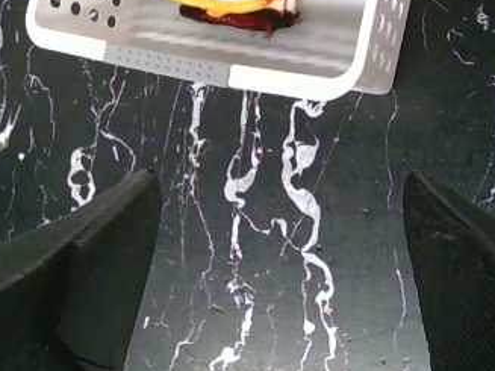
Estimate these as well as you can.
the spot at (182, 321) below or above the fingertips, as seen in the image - Below.
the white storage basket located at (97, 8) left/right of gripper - Left.
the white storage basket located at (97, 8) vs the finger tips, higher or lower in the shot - Higher.
